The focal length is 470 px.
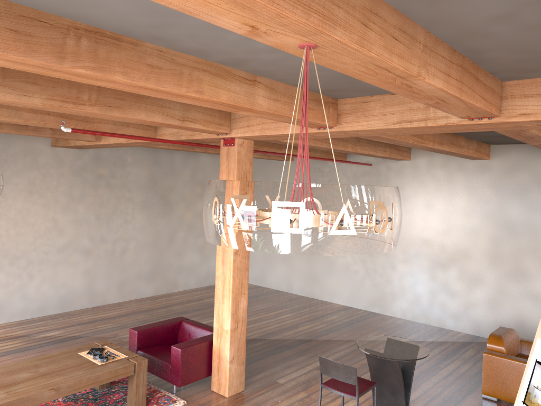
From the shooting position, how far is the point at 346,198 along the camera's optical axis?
156 cm

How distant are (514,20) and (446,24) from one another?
31 cm

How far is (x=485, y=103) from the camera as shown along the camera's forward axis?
3264 mm

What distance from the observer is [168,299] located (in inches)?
396

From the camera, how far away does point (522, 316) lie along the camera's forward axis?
786 cm

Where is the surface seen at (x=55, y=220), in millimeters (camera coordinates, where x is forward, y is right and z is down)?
(8626, -3968, 725)

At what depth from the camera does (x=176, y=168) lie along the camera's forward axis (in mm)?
10687

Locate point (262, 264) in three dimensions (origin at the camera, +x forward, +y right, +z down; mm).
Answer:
(11677, -191, 2062)

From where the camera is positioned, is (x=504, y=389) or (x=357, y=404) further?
(x=504, y=389)

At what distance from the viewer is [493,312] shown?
815 centimetres

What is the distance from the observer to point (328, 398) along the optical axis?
562 cm

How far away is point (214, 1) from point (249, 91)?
2.08 metres

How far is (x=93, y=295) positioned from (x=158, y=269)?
5.10 feet

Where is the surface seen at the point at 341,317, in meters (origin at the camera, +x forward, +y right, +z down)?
(9.16, 1.38, 2.66)

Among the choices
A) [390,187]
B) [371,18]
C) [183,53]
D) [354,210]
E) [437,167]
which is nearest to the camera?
[354,210]

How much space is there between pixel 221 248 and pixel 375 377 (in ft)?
7.33

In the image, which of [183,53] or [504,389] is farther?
[504,389]

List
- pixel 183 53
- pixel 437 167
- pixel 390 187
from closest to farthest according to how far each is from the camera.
pixel 390 187
pixel 183 53
pixel 437 167

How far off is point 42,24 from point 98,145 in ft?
18.4

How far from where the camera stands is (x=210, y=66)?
3277 mm

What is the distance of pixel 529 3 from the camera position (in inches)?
81.9

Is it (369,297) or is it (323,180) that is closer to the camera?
(369,297)

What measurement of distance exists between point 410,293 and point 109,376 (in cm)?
615
